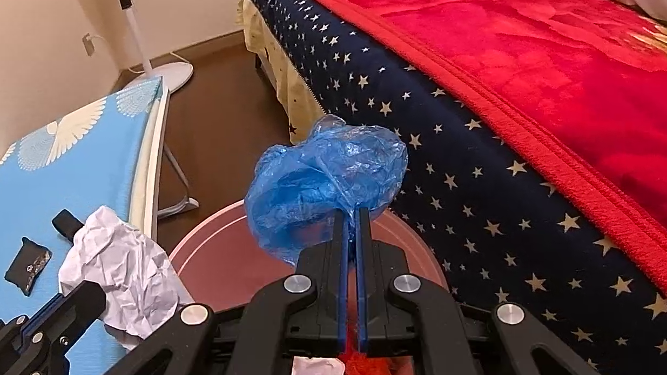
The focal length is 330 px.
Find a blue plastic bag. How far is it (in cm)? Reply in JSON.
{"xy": [345, 168], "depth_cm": 13.0}
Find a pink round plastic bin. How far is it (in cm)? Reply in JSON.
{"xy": [220, 263], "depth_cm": 30.3}
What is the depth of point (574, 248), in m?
0.12
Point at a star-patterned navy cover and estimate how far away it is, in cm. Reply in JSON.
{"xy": [505, 236], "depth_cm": 16.0}
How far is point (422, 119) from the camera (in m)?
0.21
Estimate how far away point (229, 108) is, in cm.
114.9
